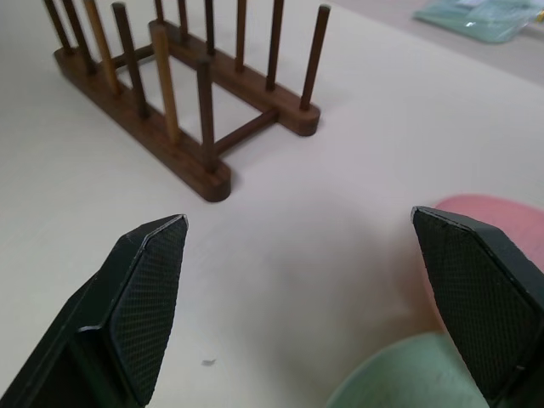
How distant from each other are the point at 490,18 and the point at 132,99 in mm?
494

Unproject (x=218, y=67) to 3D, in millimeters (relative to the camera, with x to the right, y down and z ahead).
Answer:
(-46, -130, 319)

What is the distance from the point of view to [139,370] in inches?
2.64

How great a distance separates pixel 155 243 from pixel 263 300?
0.124 metres

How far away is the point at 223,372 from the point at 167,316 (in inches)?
3.95

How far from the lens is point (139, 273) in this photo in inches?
2.69

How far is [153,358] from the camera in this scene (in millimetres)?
73

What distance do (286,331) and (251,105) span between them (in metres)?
0.206

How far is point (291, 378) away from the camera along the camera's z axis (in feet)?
0.544

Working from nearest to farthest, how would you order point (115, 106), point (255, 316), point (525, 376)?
point (525, 376) → point (255, 316) → point (115, 106)

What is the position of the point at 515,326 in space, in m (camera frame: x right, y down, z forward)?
(0.046, 0.023, 0.061)

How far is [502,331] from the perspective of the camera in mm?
64

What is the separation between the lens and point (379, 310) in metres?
0.192

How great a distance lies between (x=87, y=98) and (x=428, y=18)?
471 millimetres

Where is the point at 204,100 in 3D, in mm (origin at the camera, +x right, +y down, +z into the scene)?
(-36, -59, 192)

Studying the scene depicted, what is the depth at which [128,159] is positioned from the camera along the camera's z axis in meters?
0.254

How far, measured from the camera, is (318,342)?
17.8 centimetres

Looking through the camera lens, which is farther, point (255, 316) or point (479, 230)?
point (255, 316)

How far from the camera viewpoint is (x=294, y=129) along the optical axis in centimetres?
28.6

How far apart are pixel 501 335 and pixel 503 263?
0.046 ft

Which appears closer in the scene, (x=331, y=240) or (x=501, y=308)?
(x=501, y=308)

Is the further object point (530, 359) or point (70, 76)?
point (70, 76)

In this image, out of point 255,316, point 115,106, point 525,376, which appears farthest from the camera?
point 115,106
